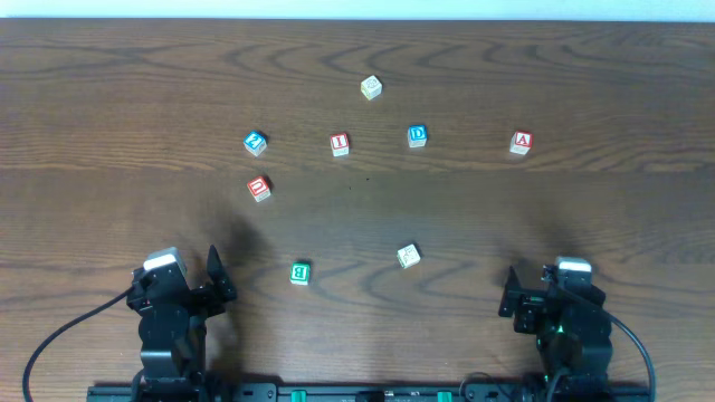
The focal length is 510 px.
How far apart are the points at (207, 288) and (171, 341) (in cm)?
12.7
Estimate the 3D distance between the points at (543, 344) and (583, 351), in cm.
11.7
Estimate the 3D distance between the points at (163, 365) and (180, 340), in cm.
3.2
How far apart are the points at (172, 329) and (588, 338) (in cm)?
47.7
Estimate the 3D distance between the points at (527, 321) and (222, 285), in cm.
44.1
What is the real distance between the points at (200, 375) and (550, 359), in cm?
44.9
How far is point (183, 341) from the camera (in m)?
0.589
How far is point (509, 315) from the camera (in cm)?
77.3
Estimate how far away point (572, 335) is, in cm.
59.7
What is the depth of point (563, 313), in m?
0.616
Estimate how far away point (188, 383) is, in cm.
60.6
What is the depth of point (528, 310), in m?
0.724
